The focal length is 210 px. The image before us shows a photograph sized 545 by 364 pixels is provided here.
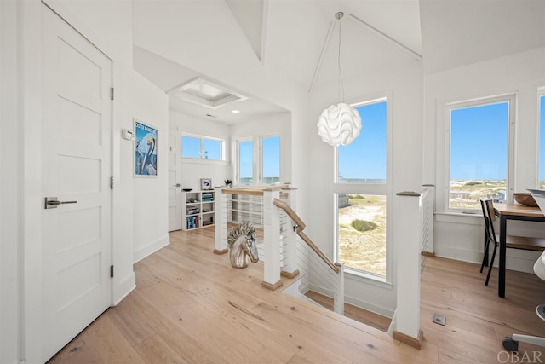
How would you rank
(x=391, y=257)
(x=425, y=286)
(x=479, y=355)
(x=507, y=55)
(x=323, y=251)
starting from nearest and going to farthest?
(x=479, y=355)
(x=425, y=286)
(x=507, y=55)
(x=391, y=257)
(x=323, y=251)

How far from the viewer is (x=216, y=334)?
1.60 m

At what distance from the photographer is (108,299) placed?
1917mm

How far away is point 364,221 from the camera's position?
4402 mm

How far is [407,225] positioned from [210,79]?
3.01 m

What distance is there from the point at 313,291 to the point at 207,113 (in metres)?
4.72

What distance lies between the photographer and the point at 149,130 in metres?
3.43

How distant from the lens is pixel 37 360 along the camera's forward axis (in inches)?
50.5

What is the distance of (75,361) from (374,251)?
172 inches

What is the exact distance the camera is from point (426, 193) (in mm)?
2562

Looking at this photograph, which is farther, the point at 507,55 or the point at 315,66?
the point at 315,66

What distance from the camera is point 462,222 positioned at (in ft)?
10.2

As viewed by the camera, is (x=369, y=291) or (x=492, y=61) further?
(x=369, y=291)

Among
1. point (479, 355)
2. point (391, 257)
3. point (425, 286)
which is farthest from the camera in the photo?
point (391, 257)

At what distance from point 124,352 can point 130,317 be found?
0.41m

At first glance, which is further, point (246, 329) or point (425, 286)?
point (425, 286)

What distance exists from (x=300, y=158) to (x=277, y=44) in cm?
217

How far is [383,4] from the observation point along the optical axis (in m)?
2.97

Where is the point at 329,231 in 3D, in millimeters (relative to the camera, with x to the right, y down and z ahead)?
(1247, 1071, 4613)

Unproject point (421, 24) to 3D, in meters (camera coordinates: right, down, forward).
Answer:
(2.12, -2.25, 3.04)

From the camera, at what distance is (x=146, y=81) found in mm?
3164

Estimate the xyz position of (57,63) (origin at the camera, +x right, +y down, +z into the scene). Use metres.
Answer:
(-1.46, -0.80, 1.44)

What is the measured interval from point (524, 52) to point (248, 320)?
455cm
